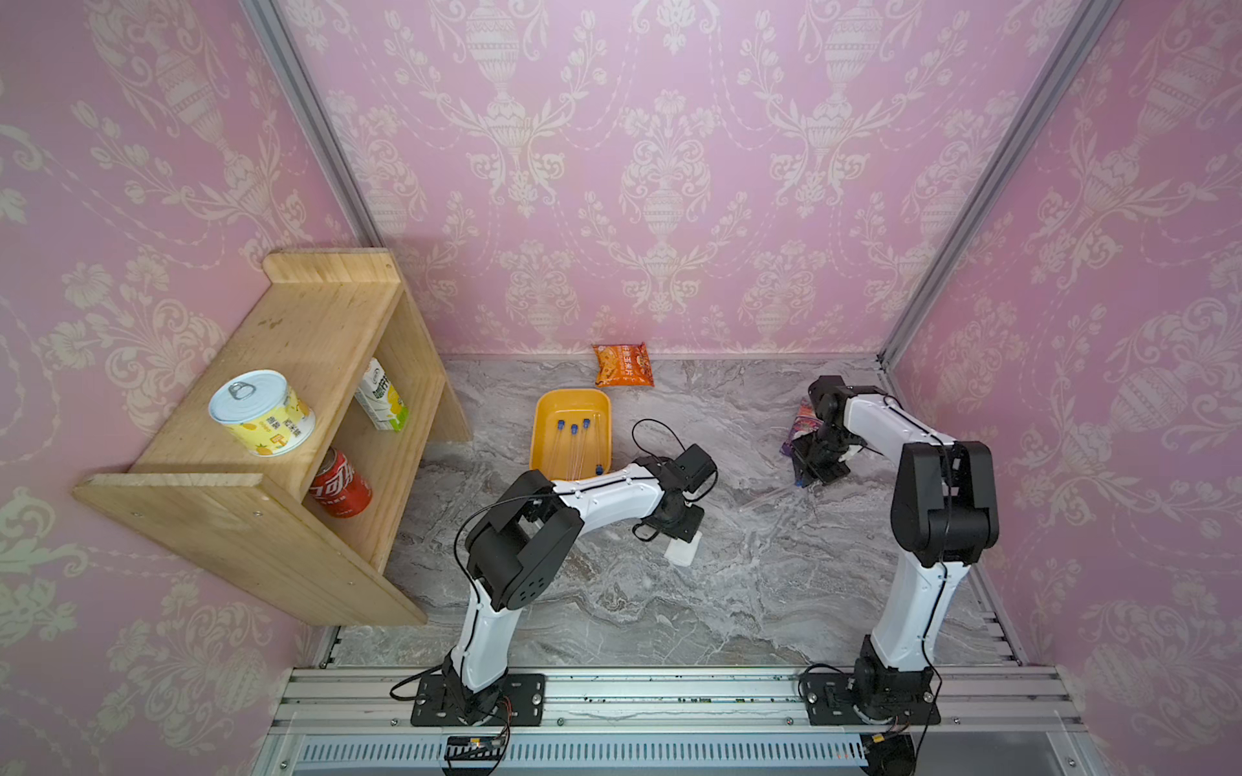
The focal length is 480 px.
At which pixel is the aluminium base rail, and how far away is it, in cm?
(757, 714), 74.4 cm
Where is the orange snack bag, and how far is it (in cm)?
(628, 364), 116.6 cm
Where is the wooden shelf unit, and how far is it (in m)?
(288, 467), 0.531 m
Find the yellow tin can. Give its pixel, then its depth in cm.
(287, 422), 52.7 cm
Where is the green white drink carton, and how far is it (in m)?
(387, 412), 0.787 m
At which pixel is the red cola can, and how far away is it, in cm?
(336, 486), 66.2 cm
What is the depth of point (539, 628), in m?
0.829
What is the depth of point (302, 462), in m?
0.535
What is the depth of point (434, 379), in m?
0.904
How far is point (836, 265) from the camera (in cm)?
105.5
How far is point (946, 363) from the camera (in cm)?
105.4
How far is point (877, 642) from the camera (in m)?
0.663
